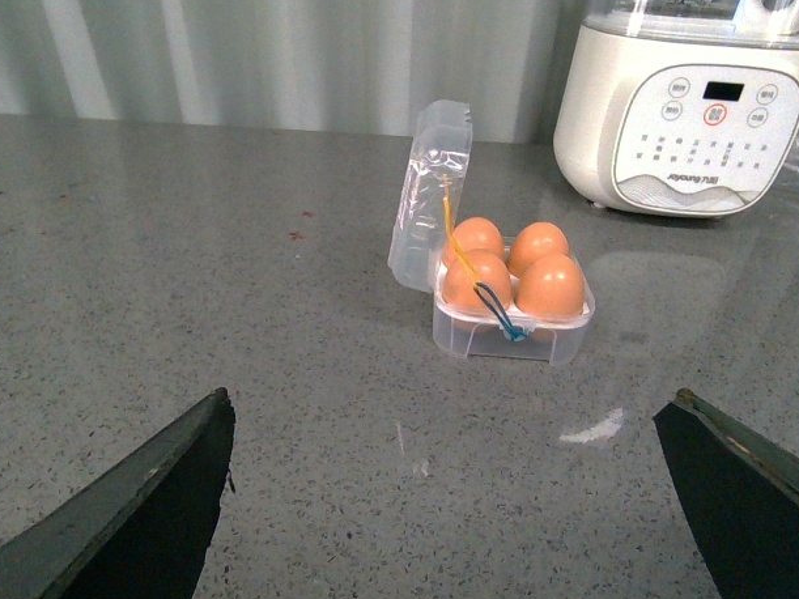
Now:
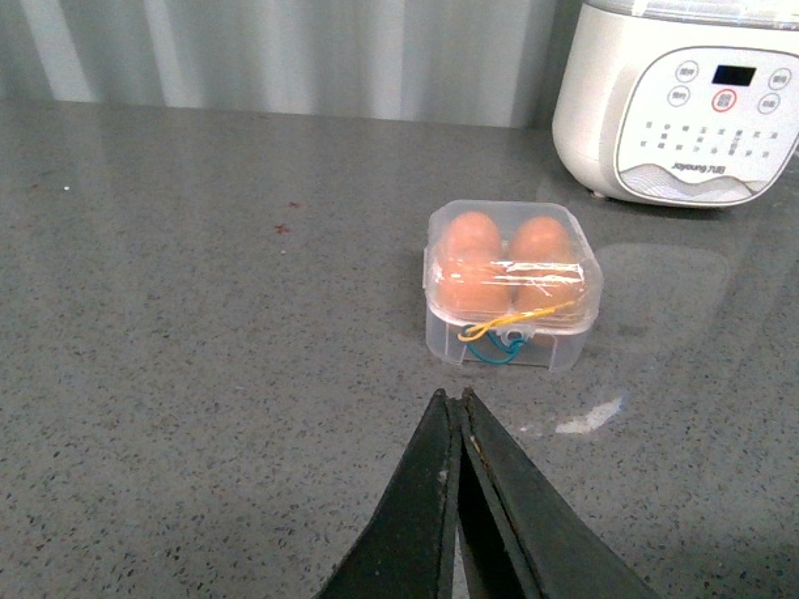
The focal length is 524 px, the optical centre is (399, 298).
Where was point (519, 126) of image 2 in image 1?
[522, 141]
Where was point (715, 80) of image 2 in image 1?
[706, 95]
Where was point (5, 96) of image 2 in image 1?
[32, 114]
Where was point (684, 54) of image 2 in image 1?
[676, 71]
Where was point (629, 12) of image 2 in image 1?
[624, 33]
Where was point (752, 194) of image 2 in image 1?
[745, 203]
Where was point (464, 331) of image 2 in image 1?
[468, 325]
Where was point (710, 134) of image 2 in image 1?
[703, 146]
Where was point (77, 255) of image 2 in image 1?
[104, 259]
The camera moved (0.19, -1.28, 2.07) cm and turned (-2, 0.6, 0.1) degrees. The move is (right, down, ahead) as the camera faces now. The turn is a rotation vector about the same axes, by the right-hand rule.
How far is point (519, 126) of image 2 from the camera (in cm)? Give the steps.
Match in image 1: (522, 141)
Lens distortion: small
Without the rotation = (522, 141) rotated by (2, -0.6, -0.1) degrees = (517, 121)
Shift in y = 121 − 126 = -5 px, too small to triangulate
Estimated depth ≈ 70.5 cm
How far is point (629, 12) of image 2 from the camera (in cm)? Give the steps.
Match in image 1: (624, 33)
Lens distortion: small
Without the rotation = (624, 33) rotated by (2, -0.6, -0.1) degrees = (621, 10)
Shift in x = 621 − 629 = -8 px, too small to triangulate
Estimated depth ≈ 41.8 cm
